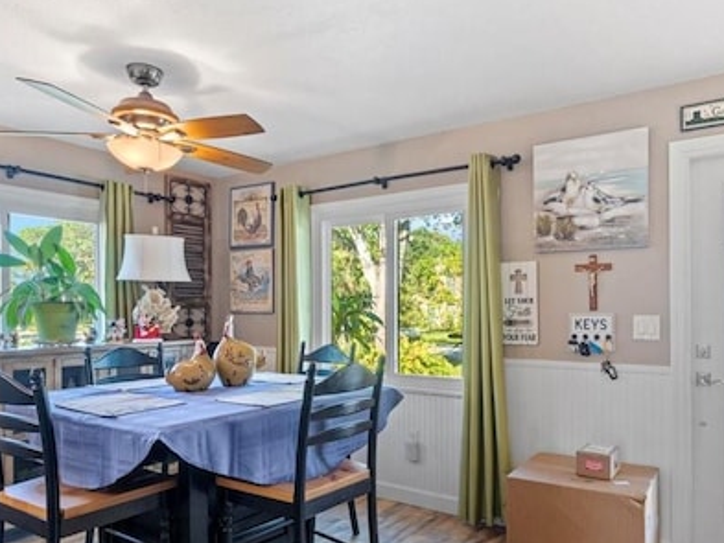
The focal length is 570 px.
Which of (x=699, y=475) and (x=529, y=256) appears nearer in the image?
(x=699, y=475)

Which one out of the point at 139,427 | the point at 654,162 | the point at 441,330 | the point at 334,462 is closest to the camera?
the point at 139,427

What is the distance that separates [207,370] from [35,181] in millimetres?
2104

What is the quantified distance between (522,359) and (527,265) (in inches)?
21.3

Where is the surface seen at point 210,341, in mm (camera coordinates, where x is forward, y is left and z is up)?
(4800, 1221, -581)

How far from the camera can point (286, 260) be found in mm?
4191

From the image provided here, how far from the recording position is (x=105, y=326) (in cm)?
403

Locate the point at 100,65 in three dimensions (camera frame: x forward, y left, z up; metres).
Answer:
(2.70, 1.15, 0.91)

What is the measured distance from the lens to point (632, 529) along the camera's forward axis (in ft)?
7.54

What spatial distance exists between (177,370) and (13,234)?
168cm

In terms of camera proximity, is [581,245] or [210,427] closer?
[210,427]

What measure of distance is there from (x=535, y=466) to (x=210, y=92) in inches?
98.9

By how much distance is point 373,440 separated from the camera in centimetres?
238

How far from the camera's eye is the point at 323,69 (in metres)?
2.74

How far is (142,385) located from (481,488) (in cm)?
191

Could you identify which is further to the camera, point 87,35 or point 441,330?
point 441,330

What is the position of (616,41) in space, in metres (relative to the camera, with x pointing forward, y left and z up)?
(2.37, -1.07, 0.97)

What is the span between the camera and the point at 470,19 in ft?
7.33

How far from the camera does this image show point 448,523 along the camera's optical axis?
3279mm

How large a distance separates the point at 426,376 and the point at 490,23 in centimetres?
219

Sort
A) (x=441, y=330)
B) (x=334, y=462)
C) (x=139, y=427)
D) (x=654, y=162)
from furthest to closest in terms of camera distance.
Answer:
(x=441, y=330), (x=654, y=162), (x=334, y=462), (x=139, y=427)

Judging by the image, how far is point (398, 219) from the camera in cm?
389

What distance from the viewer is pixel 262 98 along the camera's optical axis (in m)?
3.14
